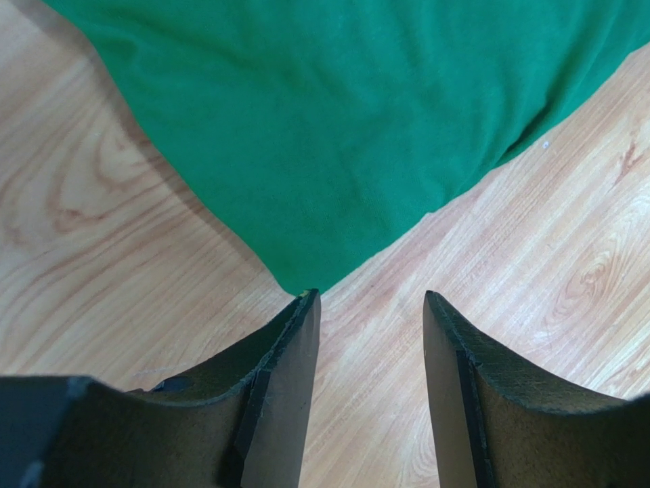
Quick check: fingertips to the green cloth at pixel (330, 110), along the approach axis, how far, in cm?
4.3
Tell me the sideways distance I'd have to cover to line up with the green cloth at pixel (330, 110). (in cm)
left 1.4
